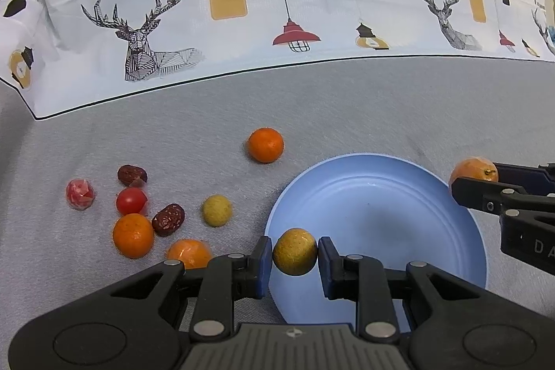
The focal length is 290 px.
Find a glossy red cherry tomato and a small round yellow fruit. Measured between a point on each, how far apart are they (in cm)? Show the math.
Glossy red cherry tomato: pixel (131, 200), depth ≈ 22.8 cm
Small round yellow fruit: pixel (295, 253), depth ≈ 13.8 cm
Difference across the image ≈ 14.6 cm
Depth difference = 22.8 − 13.8 = 9.0 cm
Total distance = √(difference across the image² + depth difference²) = √(14.6² + 9.0²) = 17.2 cm
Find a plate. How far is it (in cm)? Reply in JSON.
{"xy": [382, 207], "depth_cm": 27.1}
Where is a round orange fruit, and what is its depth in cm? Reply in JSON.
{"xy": [133, 235], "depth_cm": 20.8}
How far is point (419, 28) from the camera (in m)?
0.52
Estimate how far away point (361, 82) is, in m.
0.40
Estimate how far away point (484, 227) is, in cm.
26.4
